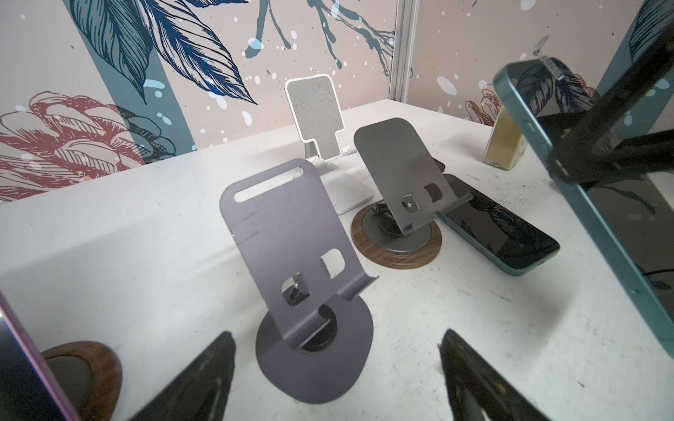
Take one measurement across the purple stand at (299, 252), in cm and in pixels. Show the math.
Actual size ≈ 13.9 cm
Edges: (278, 165), (336, 398)
Apparent size = √((336 − 278)² + (398 − 165)²) = 240 px
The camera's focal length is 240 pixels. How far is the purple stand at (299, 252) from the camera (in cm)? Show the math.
Distance = focal length × actual size ÷ apparent size = 240 × 13.9 ÷ 240 = 13.9 cm
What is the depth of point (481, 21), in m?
0.504
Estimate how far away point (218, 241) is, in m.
0.254
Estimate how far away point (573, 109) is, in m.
0.123
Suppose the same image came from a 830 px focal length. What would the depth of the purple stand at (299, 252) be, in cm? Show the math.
Distance = focal length × actual size ÷ apparent size = 830 × 13.9 ÷ 240 = 48.1 cm
